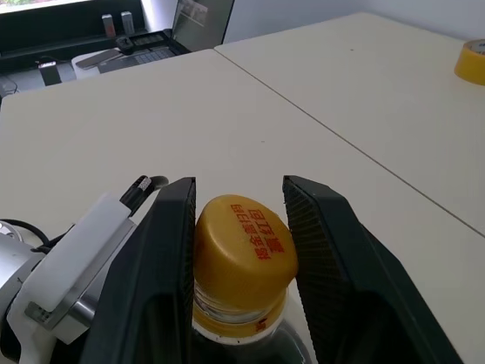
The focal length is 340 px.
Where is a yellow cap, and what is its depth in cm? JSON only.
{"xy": [245, 252], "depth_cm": 7.9}
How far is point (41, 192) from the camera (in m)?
0.37
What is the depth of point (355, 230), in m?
0.07
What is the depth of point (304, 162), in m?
0.38
